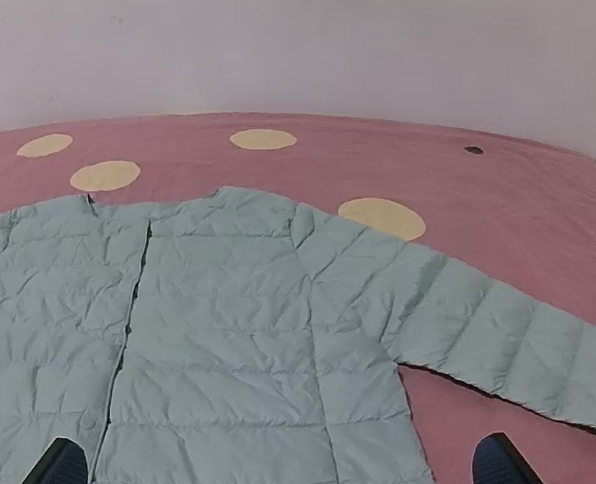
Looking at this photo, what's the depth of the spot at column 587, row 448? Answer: 29.0cm
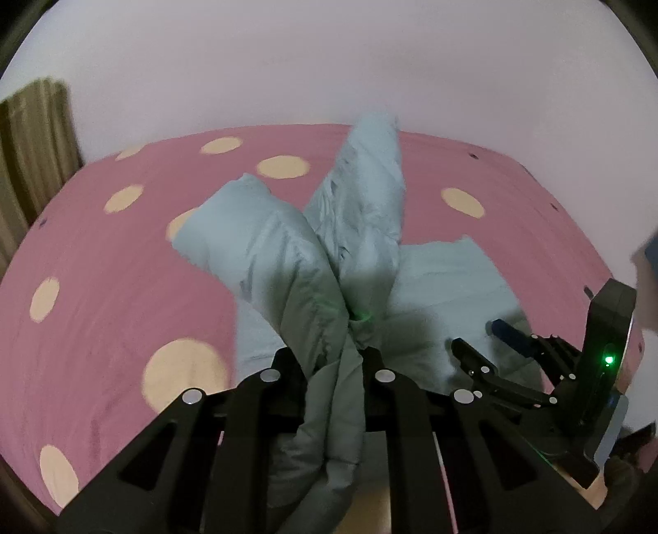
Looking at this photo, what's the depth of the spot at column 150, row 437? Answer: 4.4cm
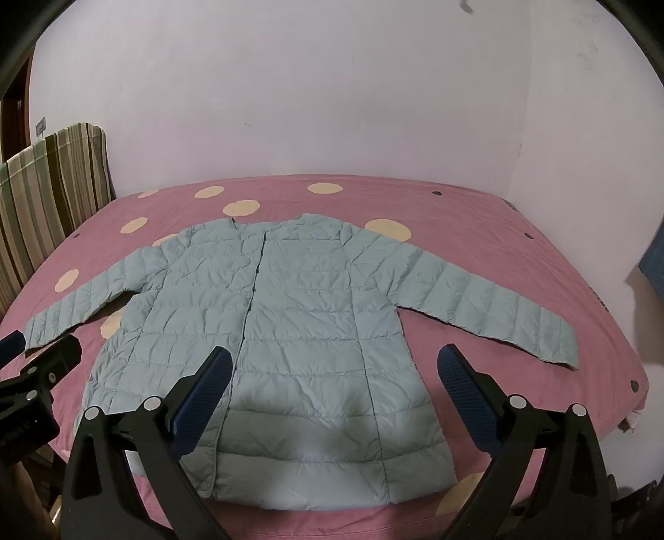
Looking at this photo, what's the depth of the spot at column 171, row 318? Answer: 31.2cm
